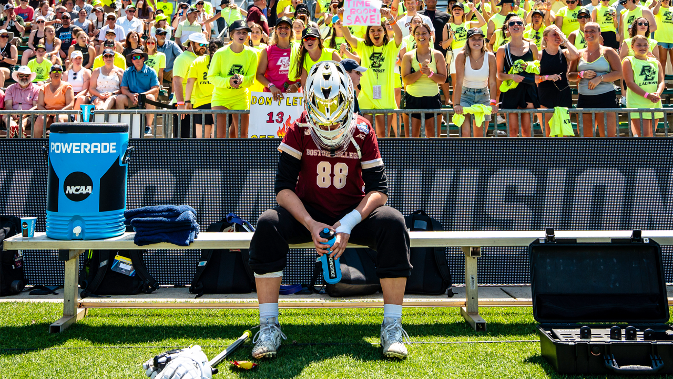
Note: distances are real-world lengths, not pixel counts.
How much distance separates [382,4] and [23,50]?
448 inches

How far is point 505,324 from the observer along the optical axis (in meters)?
4.27

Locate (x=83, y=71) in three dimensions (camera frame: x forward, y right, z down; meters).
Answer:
(10.50, -4.75, -2.21)

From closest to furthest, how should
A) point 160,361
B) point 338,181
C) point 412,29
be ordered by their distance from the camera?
point 160,361
point 338,181
point 412,29

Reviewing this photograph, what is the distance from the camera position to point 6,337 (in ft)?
13.0

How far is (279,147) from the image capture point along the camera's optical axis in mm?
4020

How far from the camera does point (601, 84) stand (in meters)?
7.81

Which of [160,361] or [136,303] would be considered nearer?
[160,361]

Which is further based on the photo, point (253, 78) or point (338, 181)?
point (253, 78)

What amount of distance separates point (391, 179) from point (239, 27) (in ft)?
11.8

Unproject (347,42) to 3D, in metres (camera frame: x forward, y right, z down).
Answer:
(8.80, 0.17, -2.31)

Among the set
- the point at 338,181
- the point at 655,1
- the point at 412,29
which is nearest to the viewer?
the point at 338,181

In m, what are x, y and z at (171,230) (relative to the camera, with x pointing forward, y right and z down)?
(4.20, -1.24, 0.31)

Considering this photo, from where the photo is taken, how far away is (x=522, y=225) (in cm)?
557

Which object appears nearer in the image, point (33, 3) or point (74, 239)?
point (74, 239)

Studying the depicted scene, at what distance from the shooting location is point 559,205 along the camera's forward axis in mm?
5590

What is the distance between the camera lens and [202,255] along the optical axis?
537 cm

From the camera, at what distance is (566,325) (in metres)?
3.58

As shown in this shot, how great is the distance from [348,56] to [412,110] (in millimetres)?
2155

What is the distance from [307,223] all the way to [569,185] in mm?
3149

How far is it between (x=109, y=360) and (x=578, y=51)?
7550 mm

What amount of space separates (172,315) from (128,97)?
6.00 m

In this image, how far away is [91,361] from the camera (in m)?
3.47
